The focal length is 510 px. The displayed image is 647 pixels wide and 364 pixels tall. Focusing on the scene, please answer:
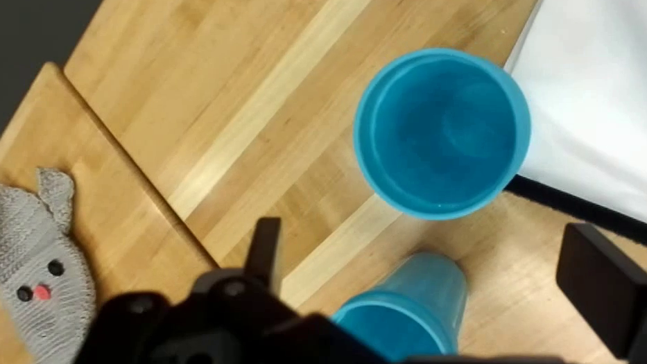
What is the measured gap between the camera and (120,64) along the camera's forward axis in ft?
1.567

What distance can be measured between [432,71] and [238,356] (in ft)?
0.605

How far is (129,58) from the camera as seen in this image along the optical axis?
1.548ft

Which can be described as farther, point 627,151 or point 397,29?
point 397,29

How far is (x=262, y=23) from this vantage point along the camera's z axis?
411mm

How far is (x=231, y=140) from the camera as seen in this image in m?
0.440

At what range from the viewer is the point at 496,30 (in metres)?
0.340

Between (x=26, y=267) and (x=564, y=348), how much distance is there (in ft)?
1.716

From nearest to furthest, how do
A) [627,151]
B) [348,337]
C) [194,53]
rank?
[348,337] → [627,151] → [194,53]

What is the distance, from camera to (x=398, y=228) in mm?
391

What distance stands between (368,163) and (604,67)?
181 mm

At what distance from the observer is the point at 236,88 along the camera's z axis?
0.430 meters

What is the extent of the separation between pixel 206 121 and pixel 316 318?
37.5 centimetres

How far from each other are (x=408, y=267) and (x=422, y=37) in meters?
0.163

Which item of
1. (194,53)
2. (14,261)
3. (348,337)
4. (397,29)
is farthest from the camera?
(14,261)

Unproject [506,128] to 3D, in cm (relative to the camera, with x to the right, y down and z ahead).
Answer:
(11.7, -3.4, 32.4)

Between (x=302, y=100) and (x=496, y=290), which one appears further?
(x=302, y=100)

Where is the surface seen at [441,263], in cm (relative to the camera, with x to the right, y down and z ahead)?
(8.3, 5.8, 35.5)

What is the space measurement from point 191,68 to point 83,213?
0.663ft

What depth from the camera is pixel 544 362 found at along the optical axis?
9.5 cm

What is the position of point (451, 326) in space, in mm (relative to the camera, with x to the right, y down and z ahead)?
(69, 78, 274)

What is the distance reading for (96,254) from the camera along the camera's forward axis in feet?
1.729

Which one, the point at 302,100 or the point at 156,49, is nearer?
the point at 302,100
